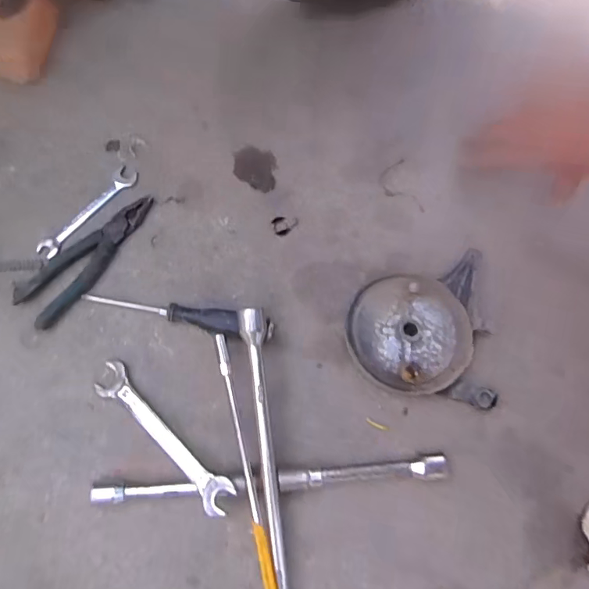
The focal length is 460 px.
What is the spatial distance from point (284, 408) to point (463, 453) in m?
0.189

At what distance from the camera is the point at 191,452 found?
465 millimetres

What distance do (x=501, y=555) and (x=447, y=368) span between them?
18.2cm

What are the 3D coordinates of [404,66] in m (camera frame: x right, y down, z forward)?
(0.136, -0.290, 0.596)

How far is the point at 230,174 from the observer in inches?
21.66

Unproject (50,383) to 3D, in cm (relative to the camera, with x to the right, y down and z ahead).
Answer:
(-26.8, 9.7, 48.4)

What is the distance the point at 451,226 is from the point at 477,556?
34.2 centimetres

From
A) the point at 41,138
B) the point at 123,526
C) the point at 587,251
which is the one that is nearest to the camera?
the point at 123,526

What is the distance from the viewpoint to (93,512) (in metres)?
0.460

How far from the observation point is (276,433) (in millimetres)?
484

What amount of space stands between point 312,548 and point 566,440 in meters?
0.284

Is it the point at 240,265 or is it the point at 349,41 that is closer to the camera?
the point at 240,265

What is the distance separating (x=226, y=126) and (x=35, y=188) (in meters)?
0.246

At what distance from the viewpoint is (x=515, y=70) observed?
59.0cm

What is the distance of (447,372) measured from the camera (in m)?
0.519

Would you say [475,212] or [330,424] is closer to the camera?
[330,424]

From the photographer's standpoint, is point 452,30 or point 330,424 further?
point 452,30

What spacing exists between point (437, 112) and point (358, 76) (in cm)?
10.8

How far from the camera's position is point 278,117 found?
0.575 m

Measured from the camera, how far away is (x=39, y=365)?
48.6 centimetres

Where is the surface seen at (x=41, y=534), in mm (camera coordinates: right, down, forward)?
(-255, 239, 449)

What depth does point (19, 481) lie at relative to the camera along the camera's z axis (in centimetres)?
45.9

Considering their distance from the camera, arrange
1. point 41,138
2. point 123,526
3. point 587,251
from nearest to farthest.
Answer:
point 123,526 < point 41,138 < point 587,251
